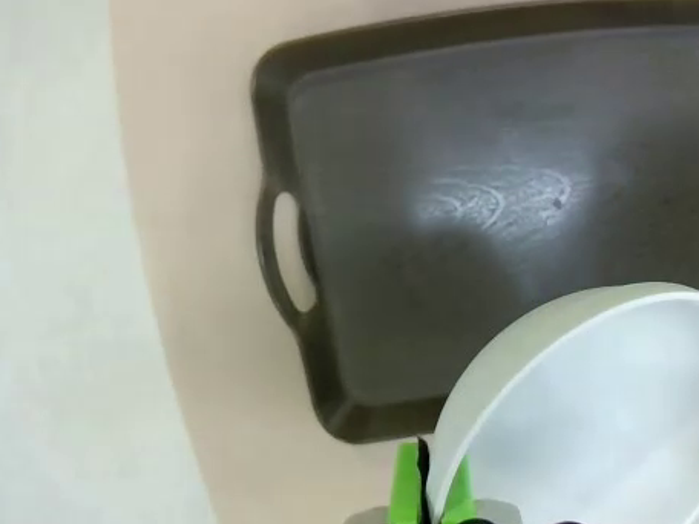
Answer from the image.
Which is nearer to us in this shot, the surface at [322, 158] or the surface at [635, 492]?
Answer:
The surface at [635, 492].
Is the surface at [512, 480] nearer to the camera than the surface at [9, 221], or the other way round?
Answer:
The surface at [512, 480].
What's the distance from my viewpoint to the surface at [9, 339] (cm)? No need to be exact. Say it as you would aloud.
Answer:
Forty centimetres.
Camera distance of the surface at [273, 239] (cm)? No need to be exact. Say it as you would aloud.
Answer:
Thirty-nine centimetres.
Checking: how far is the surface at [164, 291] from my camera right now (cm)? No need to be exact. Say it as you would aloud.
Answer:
Thirty-nine centimetres.
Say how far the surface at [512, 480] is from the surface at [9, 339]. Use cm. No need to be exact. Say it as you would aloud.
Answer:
Forty-one centimetres.
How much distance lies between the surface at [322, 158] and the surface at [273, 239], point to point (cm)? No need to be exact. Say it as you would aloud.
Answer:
Seven centimetres.
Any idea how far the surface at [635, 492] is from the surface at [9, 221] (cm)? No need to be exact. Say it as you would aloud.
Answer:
Forty-five centimetres.
